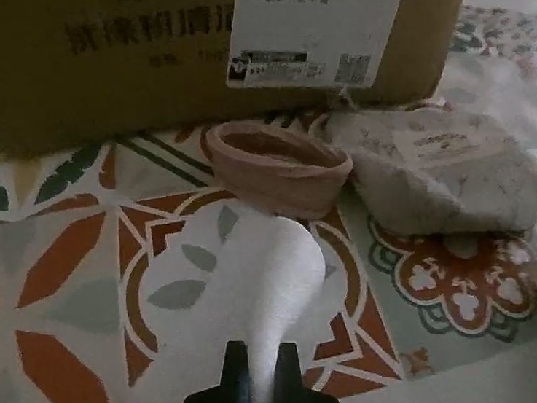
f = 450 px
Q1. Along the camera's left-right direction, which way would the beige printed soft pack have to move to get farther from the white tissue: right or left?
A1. Right

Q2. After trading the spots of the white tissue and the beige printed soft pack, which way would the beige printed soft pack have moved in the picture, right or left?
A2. Left

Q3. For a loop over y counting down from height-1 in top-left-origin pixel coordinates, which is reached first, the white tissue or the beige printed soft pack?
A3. The white tissue

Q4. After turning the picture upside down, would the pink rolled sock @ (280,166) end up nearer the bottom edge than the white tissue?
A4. Yes

